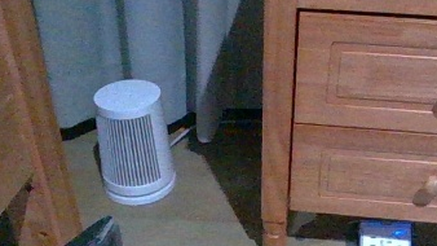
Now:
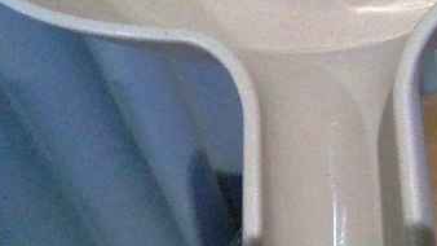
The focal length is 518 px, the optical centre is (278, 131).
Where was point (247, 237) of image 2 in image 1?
moved
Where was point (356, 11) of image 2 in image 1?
out of view
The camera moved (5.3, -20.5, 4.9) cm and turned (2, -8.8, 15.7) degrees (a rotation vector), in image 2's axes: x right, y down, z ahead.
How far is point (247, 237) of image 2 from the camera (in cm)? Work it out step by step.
Same point in image 1: it moved, so can't triangulate
Depth ≈ 7.9 cm
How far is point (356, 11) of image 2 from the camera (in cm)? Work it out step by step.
Same point in image 1: out of view, so can't triangulate
Depth ≈ 16.4 cm
